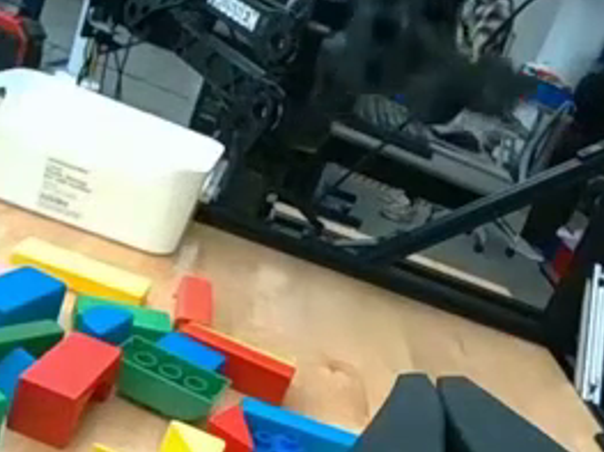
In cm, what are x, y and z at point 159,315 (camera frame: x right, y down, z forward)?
(-9.4, 6.0, 50.1)

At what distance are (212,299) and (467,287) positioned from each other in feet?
1.270

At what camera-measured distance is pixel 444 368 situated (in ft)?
2.207

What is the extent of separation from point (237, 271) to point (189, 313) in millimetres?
167

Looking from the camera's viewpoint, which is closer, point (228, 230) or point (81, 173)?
point (81, 173)

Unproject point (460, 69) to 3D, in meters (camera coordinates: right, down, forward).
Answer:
(0.124, -0.121, 0.584)

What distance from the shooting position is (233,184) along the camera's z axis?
0.790m

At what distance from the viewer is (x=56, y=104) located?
762mm

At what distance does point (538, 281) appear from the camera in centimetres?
86.7

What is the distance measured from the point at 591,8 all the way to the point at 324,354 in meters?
3.061

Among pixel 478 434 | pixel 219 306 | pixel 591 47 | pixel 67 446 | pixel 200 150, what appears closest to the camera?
pixel 478 434

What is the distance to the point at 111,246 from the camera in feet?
2.129

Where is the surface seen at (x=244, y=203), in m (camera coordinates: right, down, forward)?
(-0.059, -0.023, 0.804)

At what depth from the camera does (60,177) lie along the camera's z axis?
0.646m

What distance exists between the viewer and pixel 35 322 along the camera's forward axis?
0.442 meters

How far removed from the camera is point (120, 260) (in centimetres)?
63.2

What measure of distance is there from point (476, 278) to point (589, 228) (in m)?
0.142

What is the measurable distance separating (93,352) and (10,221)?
248 mm

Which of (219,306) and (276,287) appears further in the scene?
(276,287)

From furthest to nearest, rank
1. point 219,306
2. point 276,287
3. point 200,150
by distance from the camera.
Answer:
point 200,150
point 276,287
point 219,306

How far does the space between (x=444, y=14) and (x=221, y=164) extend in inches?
12.27

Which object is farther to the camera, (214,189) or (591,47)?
(591,47)

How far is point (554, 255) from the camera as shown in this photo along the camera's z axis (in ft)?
2.791
